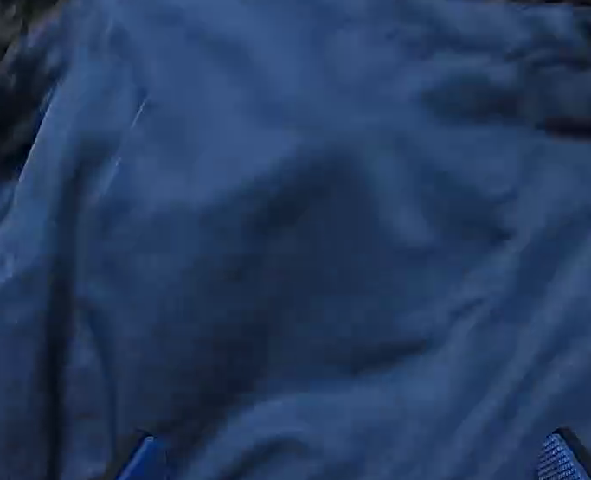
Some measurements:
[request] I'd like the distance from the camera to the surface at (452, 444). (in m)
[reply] The surface at (452, 444) sits about 0.11 m away.
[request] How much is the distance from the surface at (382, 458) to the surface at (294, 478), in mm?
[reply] Close to 21 mm.
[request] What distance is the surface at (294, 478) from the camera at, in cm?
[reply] That's 11 cm.
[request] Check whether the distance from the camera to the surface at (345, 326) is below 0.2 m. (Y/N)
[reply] Y
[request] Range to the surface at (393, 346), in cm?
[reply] Roughly 13 cm from the viewpoint.
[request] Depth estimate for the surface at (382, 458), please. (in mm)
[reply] Approximately 111 mm.
